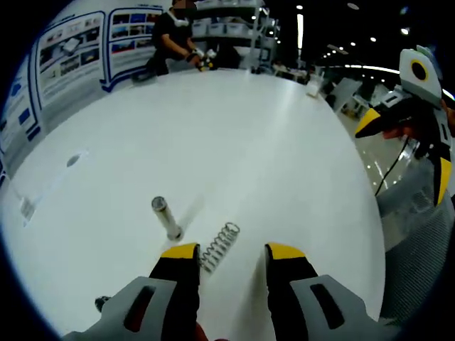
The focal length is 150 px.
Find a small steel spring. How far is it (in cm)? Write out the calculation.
Position in the image: (219, 245)
Endpoints: (212, 241), (227, 252)
Apparent size = √((227 - 212)² + (252 - 241)²) = 19 px
Real size ≈ 1.7 cm
Distance from the camera = focal length · real size / apparent size = 150 · 1.7 / 19 = 13.4 cm
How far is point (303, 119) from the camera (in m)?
0.390
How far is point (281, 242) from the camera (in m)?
0.138
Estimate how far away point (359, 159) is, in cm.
27.9
